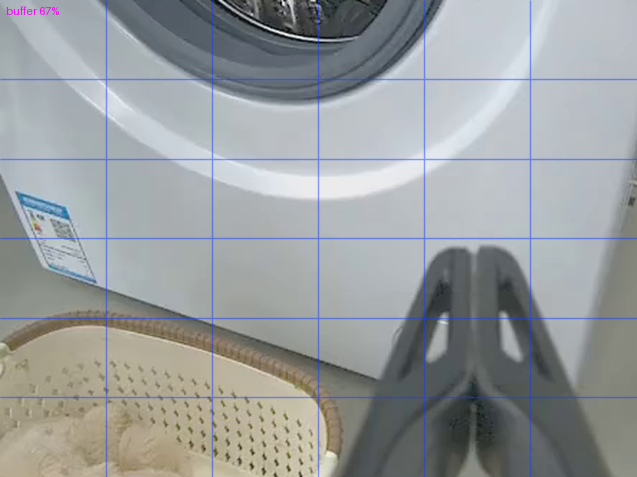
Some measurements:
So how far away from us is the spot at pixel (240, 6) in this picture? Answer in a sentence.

In this image, the depth of the spot at pixel (240, 6) is roughly 0.607 meters.

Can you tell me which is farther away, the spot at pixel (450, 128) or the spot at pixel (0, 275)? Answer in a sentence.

Out of the spot at pixel (450, 128) and the spot at pixel (0, 275), the one further from the camera is the spot at pixel (0, 275).

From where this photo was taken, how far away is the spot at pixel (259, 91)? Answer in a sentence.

The depth at the spot at pixel (259, 91) is 0.570 meters.

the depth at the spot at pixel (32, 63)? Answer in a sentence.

The distance between the lens and the spot at pixel (32, 63) is 0.655 meters.

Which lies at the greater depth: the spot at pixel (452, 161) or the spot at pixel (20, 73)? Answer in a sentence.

Ranking the spot at pixel (452, 161) and the spot at pixel (20, 73) by depth, the farther comes out as the spot at pixel (20, 73).

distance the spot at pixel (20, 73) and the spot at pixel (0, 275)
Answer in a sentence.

A straight line from the spot at pixel (20, 73) to the spot at pixel (0, 275) would be 0.331 meters long.

